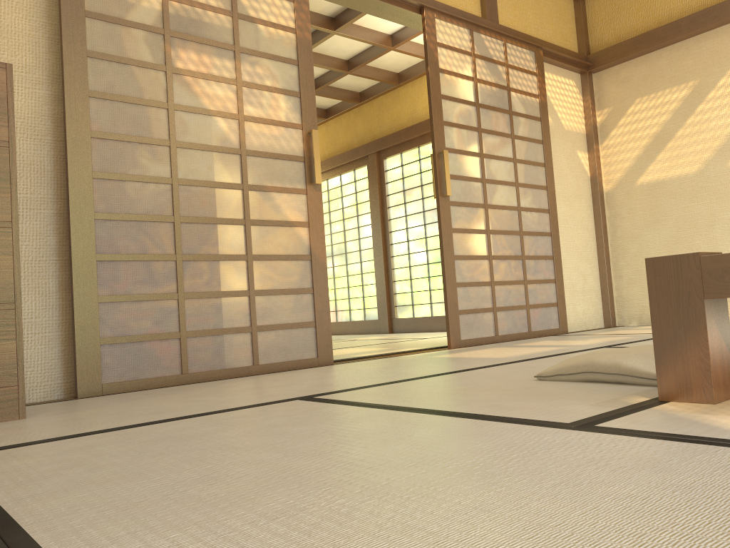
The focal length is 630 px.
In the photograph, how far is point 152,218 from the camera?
2.89 meters

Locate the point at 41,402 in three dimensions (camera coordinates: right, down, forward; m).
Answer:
(-1.31, 0.52, 2.56)

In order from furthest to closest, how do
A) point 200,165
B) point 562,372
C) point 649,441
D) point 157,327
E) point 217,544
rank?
point 200,165, point 157,327, point 562,372, point 649,441, point 217,544

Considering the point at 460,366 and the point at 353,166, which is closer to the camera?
the point at 460,366

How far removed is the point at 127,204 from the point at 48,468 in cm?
177

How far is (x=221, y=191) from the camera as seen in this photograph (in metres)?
3.13

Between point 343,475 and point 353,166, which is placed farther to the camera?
point 353,166

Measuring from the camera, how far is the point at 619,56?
5284mm

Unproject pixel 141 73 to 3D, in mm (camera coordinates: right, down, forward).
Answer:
(-1035, -926, 2929)

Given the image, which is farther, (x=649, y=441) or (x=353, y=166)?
(x=353, y=166)

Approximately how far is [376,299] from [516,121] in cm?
357

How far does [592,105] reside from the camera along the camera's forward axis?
5.50 metres

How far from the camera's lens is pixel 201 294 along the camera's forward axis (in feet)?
9.88

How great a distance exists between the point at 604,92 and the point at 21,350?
5.04 meters

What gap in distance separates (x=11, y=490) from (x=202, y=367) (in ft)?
6.19

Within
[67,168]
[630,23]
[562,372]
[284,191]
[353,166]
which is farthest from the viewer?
[353,166]

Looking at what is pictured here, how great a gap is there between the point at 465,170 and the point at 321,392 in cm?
254

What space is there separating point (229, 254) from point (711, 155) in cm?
381

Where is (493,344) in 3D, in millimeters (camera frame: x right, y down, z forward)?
(833, 459, 4094)

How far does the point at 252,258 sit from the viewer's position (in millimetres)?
3198

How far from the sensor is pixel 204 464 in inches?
47.4

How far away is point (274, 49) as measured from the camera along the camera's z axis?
11.2 feet

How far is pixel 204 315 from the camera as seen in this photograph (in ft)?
9.89
